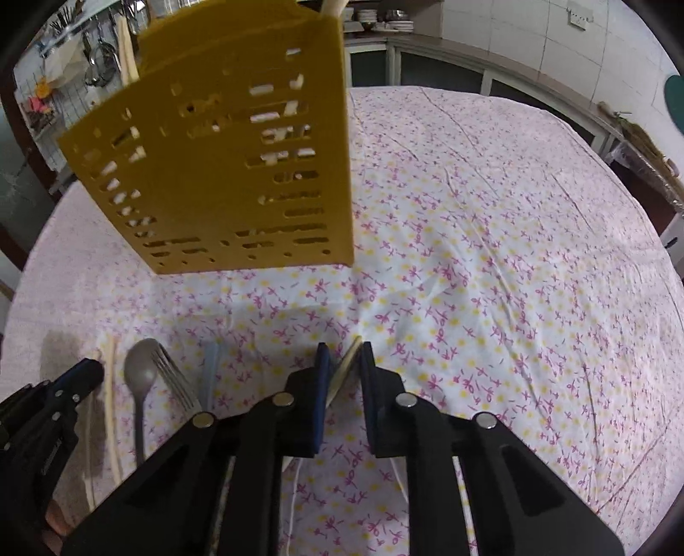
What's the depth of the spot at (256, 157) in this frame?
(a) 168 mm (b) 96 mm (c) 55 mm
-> (b)
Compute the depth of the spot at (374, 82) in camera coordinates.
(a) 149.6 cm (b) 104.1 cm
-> (b)
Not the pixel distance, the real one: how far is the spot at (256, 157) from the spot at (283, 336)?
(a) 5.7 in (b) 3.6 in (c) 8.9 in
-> (b)
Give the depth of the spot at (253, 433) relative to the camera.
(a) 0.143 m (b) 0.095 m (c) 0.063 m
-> (c)
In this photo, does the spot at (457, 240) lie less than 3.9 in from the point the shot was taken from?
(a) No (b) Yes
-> (a)
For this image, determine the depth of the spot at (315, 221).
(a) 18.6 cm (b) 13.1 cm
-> (b)
